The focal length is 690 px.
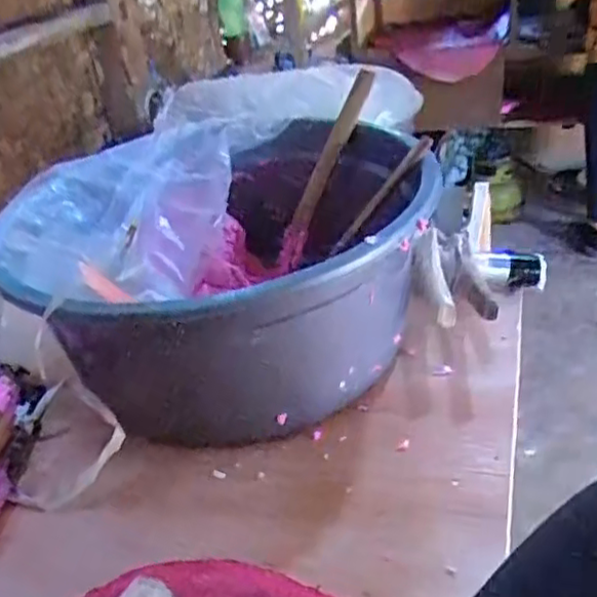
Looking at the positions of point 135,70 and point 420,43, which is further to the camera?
point 420,43

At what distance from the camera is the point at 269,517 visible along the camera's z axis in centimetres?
53.4

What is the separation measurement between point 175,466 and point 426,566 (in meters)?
0.227

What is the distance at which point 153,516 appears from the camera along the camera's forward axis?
54.9 centimetres

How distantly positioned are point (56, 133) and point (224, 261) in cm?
91.2

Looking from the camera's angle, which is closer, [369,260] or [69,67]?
[369,260]

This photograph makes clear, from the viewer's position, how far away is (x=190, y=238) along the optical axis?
0.719 metres

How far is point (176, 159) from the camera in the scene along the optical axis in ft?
2.608

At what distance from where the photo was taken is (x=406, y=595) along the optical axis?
447 millimetres

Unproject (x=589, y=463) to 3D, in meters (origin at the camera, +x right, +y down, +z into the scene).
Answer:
(0.736, 0.417, 1.718)

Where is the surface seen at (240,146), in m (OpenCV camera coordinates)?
(-0.065, -0.172, 0.785)

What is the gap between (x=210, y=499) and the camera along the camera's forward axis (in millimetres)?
558

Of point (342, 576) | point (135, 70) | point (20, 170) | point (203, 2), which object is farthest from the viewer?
point (203, 2)

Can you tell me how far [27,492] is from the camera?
591 mm

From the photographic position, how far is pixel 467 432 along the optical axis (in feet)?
1.883

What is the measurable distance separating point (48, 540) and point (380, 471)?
26.7 cm

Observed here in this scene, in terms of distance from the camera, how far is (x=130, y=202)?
0.739 m

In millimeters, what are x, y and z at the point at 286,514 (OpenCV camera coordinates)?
(-9, 168, 533)

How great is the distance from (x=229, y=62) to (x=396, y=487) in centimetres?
186.0

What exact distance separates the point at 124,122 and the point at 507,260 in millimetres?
1135

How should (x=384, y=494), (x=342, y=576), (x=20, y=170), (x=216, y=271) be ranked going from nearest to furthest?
(x=342, y=576) < (x=384, y=494) < (x=216, y=271) < (x=20, y=170)

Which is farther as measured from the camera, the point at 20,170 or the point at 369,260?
the point at 20,170

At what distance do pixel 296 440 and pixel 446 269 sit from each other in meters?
0.235
